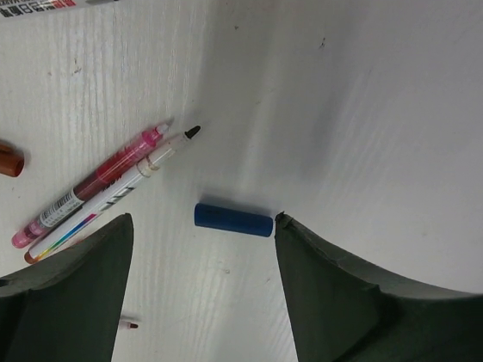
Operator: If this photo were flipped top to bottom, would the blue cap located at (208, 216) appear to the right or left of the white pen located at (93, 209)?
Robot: right
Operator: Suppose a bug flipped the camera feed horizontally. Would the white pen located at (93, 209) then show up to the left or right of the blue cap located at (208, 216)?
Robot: right
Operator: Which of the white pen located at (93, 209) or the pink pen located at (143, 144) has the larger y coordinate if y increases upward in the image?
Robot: the pink pen
